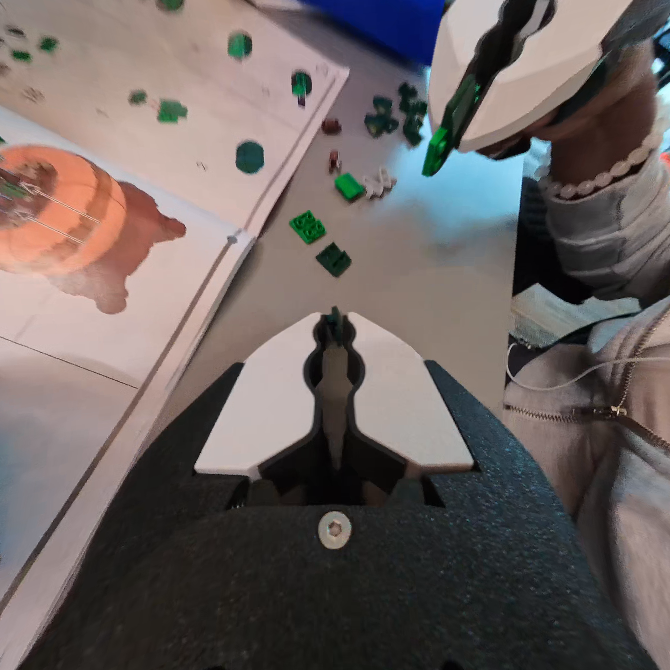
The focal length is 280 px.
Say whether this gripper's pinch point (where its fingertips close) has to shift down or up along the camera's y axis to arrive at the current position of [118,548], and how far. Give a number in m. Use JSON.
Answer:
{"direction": "down", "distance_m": 0.048}

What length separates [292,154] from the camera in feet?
0.615

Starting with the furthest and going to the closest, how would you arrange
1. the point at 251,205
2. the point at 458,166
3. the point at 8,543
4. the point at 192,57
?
the point at 458,166, the point at 192,57, the point at 251,205, the point at 8,543

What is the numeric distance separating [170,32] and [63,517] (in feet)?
0.897

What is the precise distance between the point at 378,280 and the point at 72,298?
0.499 feet

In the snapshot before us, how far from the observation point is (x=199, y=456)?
67mm

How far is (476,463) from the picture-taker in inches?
2.52

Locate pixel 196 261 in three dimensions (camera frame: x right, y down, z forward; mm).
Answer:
(-64, -34, 131)

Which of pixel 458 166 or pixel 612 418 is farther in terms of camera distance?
pixel 458 166

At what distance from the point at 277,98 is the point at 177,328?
0.601ft

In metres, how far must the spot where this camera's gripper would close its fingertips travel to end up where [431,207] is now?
0.144

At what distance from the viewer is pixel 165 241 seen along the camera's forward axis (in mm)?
128

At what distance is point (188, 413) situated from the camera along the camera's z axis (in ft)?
0.254

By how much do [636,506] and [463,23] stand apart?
23.3cm

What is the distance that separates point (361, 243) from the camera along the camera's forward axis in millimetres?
186

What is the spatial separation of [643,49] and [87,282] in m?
0.297

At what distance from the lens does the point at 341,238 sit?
18.1 cm

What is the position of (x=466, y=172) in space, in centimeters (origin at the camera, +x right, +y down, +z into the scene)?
(12.0, -14.9, 25.7)

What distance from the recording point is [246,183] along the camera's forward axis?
163 mm

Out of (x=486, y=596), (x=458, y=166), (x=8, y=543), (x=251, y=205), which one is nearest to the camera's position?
(x=486, y=596)

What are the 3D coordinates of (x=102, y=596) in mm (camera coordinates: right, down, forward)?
(-38, 42, 46)

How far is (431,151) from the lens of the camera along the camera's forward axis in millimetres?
111

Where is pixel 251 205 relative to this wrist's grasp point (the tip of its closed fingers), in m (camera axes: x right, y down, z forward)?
(-0.048, -0.065, 0.015)

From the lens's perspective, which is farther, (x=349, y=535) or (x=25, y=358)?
(x=25, y=358)

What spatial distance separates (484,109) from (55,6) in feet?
0.784

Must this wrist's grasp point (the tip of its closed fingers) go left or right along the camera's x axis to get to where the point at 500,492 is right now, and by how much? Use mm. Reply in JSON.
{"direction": "right", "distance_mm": 34}

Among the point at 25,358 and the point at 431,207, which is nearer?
the point at 25,358
